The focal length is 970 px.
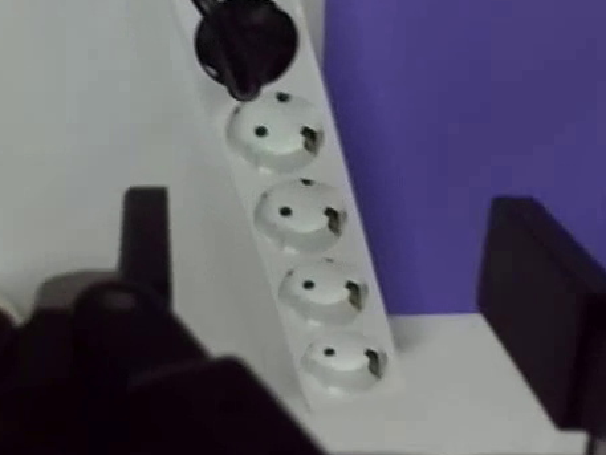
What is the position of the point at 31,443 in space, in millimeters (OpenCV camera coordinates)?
(-33, 26, 116)

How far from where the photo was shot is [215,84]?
0.39m

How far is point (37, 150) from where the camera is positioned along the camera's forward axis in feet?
1.41

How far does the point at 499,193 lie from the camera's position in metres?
0.47

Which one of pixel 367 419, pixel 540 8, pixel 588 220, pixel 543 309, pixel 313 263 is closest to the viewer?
pixel 543 309

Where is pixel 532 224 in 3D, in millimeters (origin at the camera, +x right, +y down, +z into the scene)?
(35, -1, 158)

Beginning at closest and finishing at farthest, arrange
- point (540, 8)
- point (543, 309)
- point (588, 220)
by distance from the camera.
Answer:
point (543, 309) → point (540, 8) → point (588, 220)

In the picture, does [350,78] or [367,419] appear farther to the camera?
[367,419]

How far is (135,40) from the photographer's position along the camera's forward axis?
406 mm

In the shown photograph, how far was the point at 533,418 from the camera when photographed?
0.55 metres

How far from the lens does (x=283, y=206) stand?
0.43 metres

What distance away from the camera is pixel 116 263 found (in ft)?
1.59

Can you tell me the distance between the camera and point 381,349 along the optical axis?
0.47 meters

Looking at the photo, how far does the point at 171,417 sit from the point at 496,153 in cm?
37.7

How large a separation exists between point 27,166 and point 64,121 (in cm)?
3.0

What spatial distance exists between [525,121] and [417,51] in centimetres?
6.1

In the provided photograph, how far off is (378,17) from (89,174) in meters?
0.15

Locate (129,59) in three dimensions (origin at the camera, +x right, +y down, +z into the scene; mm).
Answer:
(-75, -73, 410)

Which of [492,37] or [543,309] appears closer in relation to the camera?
[543,309]

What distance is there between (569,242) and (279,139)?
0.27m

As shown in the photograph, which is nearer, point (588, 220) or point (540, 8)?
point (540, 8)

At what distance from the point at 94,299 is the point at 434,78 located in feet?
1.08

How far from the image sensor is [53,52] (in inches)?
15.95
